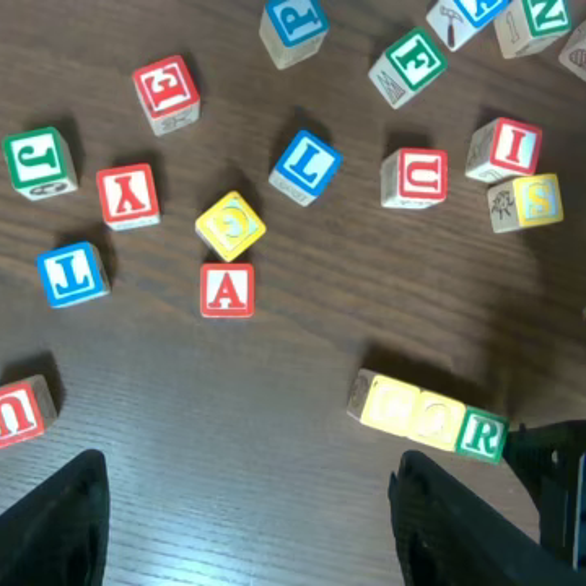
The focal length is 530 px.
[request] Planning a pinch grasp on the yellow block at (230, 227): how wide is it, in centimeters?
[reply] 3.2 centimeters
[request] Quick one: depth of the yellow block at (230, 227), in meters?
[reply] 0.304 meters
